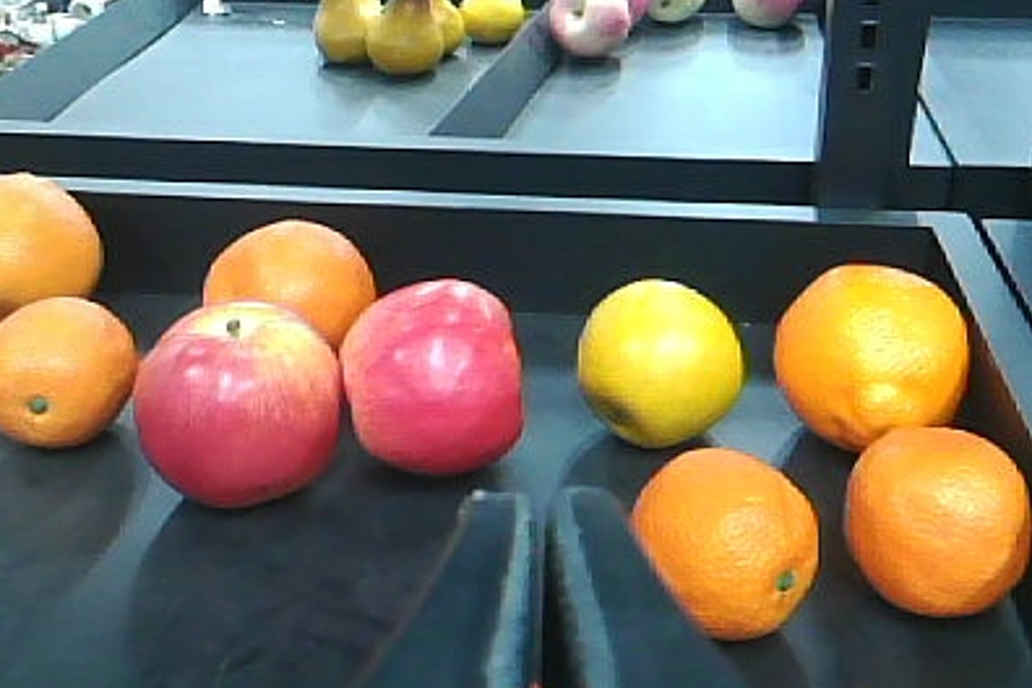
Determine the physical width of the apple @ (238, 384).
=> The apple @ (238, 384): about 9.1 centimeters.
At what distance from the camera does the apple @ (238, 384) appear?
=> That's 56.9 centimeters.
